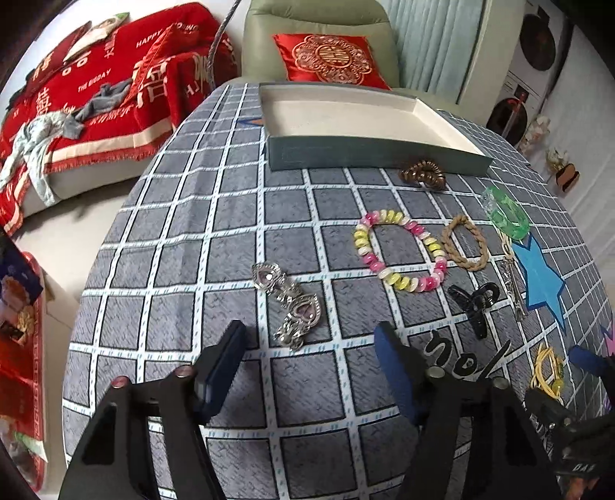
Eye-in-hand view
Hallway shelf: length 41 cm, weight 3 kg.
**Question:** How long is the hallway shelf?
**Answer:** The hallway shelf is 41 cm long.

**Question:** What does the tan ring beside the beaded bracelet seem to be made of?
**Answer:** It seems to be made of twisted or braided cord.

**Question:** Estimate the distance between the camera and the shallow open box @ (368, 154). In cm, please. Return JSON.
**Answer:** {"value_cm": 20.1}

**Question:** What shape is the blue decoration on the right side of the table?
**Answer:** A five-pointed star.

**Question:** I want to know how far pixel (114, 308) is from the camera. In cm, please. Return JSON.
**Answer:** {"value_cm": 11.7}

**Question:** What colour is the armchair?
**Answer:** The armchair is pale green.

